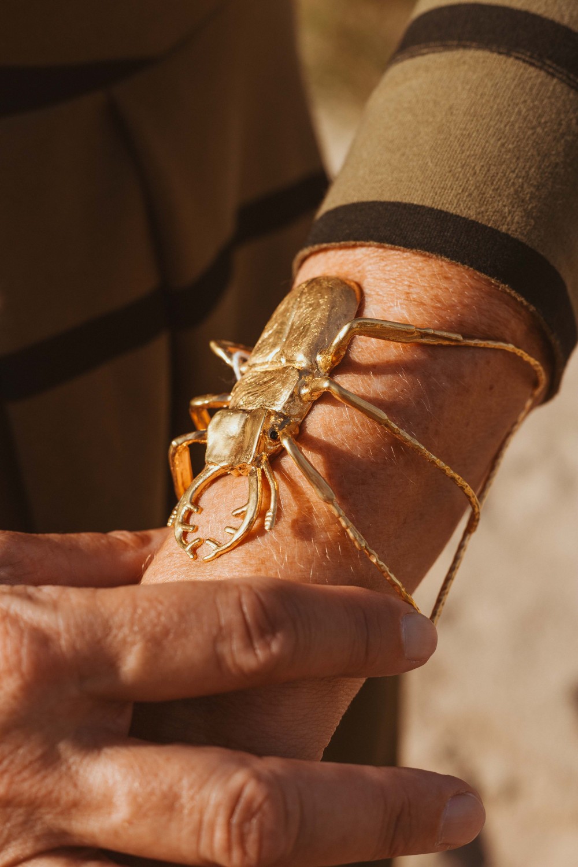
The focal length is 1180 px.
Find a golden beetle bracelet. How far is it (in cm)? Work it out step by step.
Position in the image: (288, 404)
Opposite edges: (171, 469), (511, 344)
Size in pixels = √((511 - 171)² + (469 - 344)²) = 362 px
Actual size ≈ 8.3 cm
Distance = focal length × actual size / size in pixels = 1180 × 8.3 / 362 = 27.1 cm
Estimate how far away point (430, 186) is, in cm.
27.3
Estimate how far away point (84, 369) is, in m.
0.339
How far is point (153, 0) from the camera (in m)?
0.323
